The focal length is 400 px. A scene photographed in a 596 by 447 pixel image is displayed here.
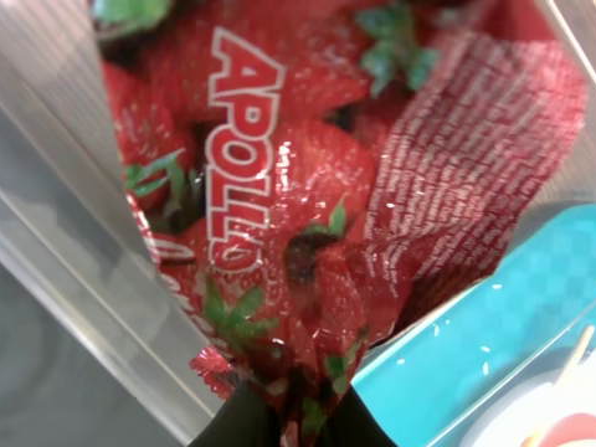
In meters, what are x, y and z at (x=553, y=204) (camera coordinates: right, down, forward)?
(0.150, -0.011, 0.237)

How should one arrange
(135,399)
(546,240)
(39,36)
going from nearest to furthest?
(39,36)
(135,399)
(546,240)

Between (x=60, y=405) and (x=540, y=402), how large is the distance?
26.5 centimetres

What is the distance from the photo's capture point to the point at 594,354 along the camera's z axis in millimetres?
248

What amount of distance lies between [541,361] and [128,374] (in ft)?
0.796

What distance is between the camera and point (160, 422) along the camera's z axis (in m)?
0.221

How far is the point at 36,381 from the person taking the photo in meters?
0.208

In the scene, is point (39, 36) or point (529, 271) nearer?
point (39, 36)

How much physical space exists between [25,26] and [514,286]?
29.4 centimetres

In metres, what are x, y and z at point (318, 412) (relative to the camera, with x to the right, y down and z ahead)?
(0.003, 0.032, 0.069)

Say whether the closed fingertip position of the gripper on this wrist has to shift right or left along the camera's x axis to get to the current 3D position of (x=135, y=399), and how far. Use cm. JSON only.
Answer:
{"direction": "left", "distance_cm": 8.7}

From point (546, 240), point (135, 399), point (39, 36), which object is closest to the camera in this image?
point (39, 36)

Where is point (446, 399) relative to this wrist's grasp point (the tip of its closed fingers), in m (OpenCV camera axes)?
(0.090, 0.072, 0.146)

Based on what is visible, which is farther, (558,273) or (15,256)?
(558,273)

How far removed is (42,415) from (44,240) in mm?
94

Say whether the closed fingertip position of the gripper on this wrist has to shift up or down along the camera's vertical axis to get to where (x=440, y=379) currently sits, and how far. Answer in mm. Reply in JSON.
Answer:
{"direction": "down", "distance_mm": 59}

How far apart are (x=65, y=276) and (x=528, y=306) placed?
26.1 cm

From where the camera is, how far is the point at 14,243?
0.656ft

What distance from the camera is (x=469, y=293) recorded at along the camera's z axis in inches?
9.24

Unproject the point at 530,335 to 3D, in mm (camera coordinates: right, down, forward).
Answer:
(141, 68, 243)

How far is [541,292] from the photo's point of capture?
241 millimetres

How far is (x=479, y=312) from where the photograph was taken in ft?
0.778

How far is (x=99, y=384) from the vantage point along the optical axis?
21.4 cm

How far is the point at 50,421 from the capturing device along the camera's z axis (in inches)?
8.35

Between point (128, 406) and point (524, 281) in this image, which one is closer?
point (128, 406)

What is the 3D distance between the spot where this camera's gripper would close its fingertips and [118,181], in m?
0.151

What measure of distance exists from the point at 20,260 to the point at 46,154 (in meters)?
0.055
